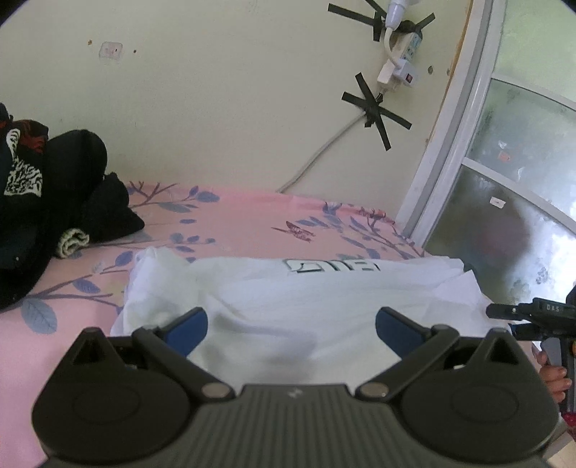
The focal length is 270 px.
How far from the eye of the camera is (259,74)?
371 millimetres

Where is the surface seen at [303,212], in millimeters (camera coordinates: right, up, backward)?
(20, 73, -531)

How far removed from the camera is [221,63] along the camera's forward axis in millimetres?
332

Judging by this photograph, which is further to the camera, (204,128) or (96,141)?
(204,128)

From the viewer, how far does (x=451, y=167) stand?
0.600 meters

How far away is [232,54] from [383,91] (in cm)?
33.2

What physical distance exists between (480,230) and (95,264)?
29.28 inches

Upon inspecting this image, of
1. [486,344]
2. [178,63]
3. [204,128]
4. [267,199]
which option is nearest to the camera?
[486,344]

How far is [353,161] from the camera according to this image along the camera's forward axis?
1.848 feet

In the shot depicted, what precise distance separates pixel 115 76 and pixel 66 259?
0.272 metres

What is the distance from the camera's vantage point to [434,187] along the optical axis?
0.650 metres

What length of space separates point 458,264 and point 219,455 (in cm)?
41.1

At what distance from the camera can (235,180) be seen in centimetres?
46.0

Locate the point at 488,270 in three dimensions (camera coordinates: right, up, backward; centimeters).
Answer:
(48.4, -5.4, -53.9)

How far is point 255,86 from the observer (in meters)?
0.381

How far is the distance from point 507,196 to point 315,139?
481 millimetres

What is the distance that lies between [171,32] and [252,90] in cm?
16.9

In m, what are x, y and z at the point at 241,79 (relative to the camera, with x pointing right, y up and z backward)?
(-0.082, 0.270, -0.363)

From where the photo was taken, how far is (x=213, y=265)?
19.8 centimetres

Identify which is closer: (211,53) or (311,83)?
(211,53)

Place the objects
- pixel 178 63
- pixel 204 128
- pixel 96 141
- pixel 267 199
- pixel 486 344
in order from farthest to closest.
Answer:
1. pixel 267 199
2. pixel 204 128
3. pixel 178 63
4. pixel 96 141
5. pixel 486 344

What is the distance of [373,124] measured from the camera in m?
0.532

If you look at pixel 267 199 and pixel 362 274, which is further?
pixel 267 199
